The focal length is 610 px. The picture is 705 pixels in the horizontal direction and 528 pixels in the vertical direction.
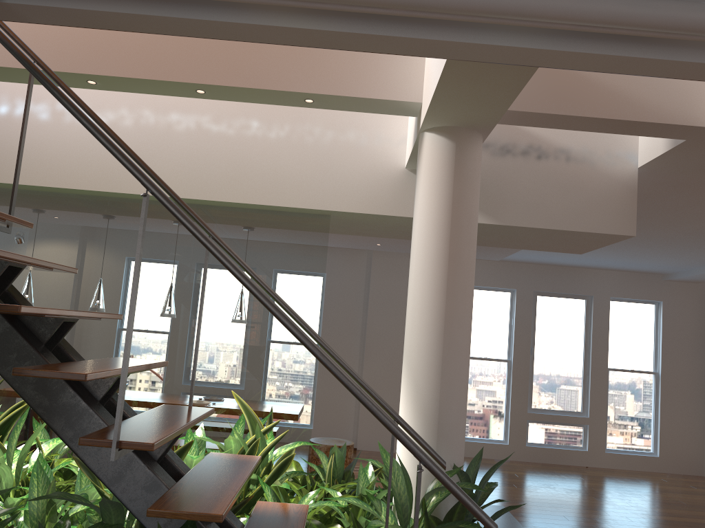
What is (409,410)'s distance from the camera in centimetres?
291

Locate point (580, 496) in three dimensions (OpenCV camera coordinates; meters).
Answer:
(2.43, 2.49, 6.51)

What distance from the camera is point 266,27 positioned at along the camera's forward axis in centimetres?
156

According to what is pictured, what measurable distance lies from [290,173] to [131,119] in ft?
3.48

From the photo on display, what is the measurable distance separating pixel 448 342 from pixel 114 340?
2.16 meters

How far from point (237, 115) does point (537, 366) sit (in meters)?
6.16

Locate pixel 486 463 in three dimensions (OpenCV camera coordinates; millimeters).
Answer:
(1734, 2590, 7908)

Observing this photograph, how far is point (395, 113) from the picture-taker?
326cm

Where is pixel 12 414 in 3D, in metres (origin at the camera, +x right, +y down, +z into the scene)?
(-1.73, 0.77, 3.11)

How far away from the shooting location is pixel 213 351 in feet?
12.6

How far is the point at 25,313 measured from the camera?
167 centimetres

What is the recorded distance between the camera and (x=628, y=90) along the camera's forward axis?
3118 mm

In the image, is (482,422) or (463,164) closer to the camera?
(463,164)

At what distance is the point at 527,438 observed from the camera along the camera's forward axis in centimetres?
836

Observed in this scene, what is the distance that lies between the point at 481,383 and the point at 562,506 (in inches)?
100

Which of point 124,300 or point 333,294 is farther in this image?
point 333,294

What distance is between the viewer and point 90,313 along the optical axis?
6.87 feet

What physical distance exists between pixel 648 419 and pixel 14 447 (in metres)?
8.09

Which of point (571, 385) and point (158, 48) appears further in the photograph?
point (571, 385)

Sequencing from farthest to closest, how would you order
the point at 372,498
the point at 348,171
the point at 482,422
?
1. the point at 482,422
2. the point at 348,171
3. the point at 372,498

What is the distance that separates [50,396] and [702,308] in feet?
29.1

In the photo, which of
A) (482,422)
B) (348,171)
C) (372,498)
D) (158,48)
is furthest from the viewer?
(482,422)

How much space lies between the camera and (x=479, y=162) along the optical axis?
121 inches
